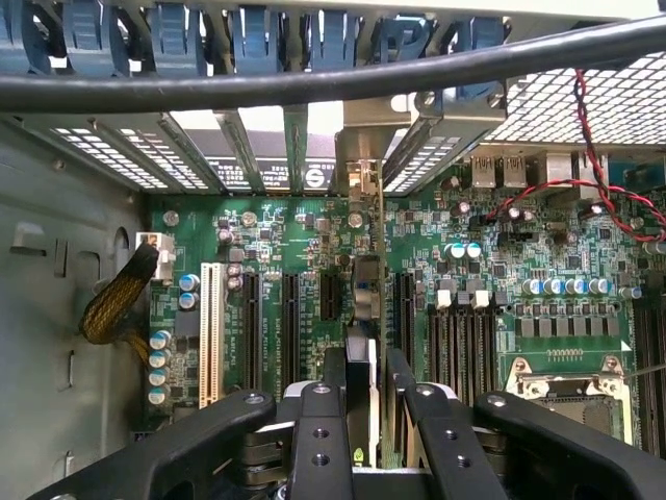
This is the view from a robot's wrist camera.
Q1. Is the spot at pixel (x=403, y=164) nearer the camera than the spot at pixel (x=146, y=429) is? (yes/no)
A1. yes

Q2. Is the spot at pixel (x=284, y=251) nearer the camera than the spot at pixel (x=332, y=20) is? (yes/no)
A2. no

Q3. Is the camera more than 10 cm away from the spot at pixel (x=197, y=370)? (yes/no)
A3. yes

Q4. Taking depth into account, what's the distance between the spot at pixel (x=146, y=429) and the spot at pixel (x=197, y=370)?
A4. Going straight from the spot at pixel (x=146, y=429) to the spot at pixel (x=197, y=370) covers 3.7 cm.

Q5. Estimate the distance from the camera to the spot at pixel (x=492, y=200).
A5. The spot at pixel (x=492, y=200) is at a depth of 23.4 cm.

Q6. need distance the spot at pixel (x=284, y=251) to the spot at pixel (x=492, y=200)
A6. The 3D distance between the spot at pixel (x=284, y=251) and the spot at pixel (x=492, y=200) comes to 12.2 cm.

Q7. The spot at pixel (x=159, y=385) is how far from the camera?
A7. The photo places the spot at pixel (x=159, y=385) at a depth of 20.8 cm.

